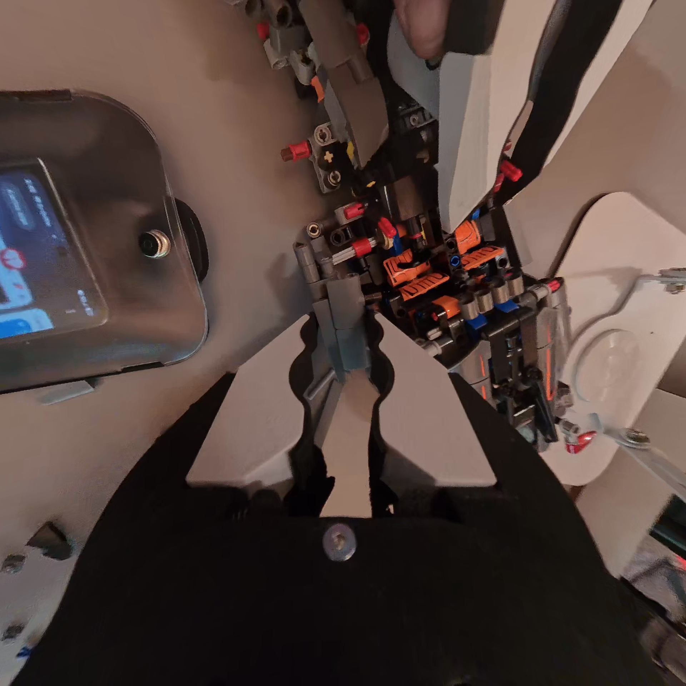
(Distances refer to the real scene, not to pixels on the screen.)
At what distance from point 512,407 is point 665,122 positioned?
0.229 m

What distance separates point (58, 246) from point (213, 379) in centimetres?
8.7

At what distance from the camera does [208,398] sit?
0.272 feet

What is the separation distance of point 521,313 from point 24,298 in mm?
211

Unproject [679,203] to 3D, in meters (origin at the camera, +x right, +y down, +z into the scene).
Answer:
(0.252, -0.105, 0.216)

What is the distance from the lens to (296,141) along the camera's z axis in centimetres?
14.3

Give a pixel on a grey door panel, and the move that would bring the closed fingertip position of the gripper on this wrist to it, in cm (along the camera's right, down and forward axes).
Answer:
[343, 323], offset (0.0, 0.5, -1.6)

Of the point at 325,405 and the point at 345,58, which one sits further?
the point at 325,405

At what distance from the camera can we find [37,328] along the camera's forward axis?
0.123 metres

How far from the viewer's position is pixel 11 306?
11.8 centimetres

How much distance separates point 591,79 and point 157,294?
18.7cm

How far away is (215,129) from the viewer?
13.3cm

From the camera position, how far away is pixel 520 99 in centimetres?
8.7

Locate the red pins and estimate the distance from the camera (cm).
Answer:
(362, 247), 13.8 cm

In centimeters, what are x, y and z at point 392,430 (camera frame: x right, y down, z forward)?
(1.3, 2.3, 7.4)

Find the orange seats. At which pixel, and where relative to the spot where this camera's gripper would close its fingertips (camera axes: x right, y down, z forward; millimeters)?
(416, 274), offset (38, -21, 0)

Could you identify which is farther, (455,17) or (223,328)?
(223,328)

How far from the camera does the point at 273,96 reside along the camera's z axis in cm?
13.5

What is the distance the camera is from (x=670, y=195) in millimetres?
212

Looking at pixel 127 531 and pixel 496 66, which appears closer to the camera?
pixel 127 531
